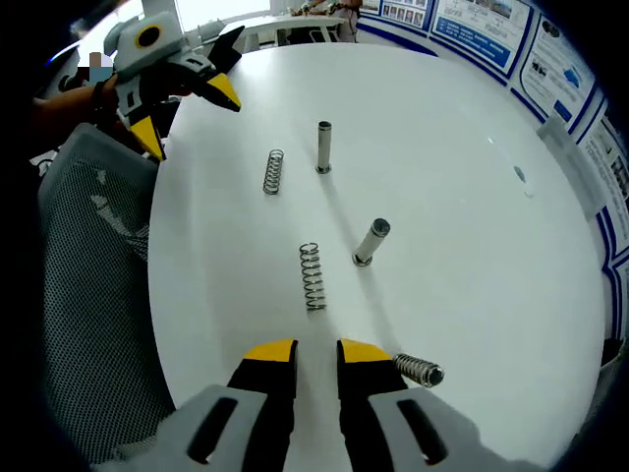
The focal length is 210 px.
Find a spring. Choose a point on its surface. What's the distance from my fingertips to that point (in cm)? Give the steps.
Where the fingertips would meet: at (324, 338), depth: about 12.5 cm
Spring: at (309, 251), depth: about 17.2 cm
Ahead = object depth - fingertip depth = 17.2 - 12.5 = 4.7 cm
Right of the fingertips: about -1.2 cm
Down from the fingertips: about -5.5 cm
Total distance = sqrt(ahead^2 + right^2 + down^2) = sqrt(4.7^2 + (-1.2)^2 + (-5.5)^2) = 7.3 cm
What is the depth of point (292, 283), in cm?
16.3
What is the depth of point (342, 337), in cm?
14.6
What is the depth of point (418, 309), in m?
0.155
